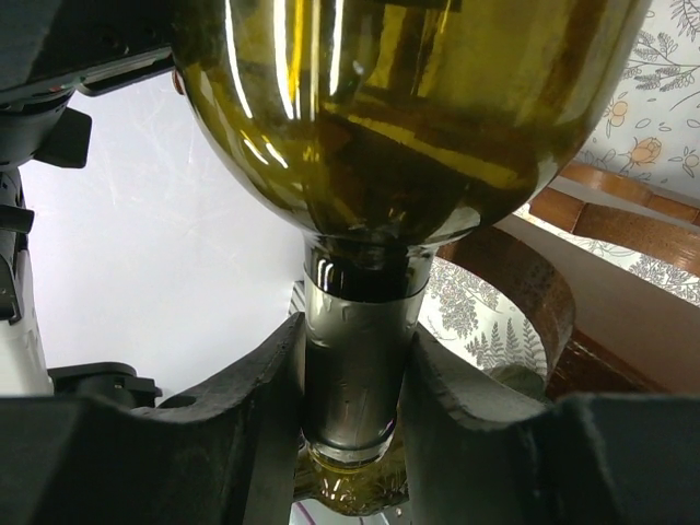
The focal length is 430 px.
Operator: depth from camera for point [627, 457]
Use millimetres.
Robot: Point [627, 457] sits about 31 millimetres away.
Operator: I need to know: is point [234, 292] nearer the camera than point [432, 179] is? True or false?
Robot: false
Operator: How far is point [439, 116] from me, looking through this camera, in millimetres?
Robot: The depth is 65 millimetres.
